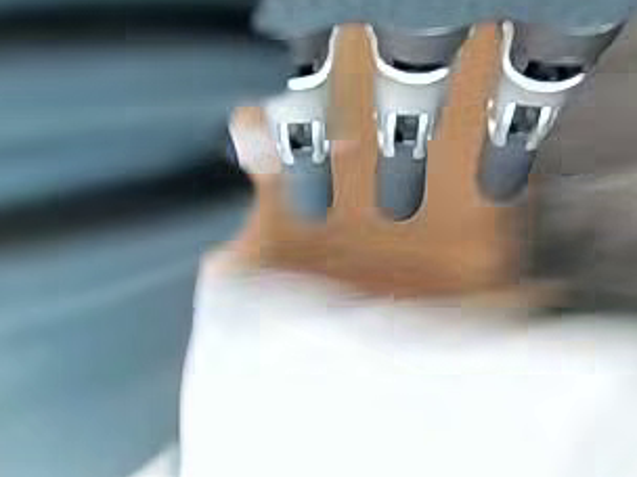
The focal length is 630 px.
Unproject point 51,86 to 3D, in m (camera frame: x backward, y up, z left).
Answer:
(-0.053, 0.012, 0.022)

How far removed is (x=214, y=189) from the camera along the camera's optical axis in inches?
2.76

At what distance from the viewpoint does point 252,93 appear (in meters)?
0.068

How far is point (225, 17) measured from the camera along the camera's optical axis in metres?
0.065

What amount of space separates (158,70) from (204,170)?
0.047 feet

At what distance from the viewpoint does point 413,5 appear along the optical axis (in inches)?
3.47

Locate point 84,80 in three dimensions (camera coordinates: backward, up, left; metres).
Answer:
(-0.054, 0.013, 0.020)

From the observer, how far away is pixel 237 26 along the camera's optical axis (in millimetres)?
66

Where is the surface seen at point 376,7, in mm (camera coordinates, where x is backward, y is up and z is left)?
(-87, 30, -8)

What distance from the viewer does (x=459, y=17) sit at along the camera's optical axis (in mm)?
94

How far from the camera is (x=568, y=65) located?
12.4 cm

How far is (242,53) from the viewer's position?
0.065 m

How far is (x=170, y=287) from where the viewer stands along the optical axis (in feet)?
0.244

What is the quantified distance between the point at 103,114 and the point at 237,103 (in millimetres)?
15
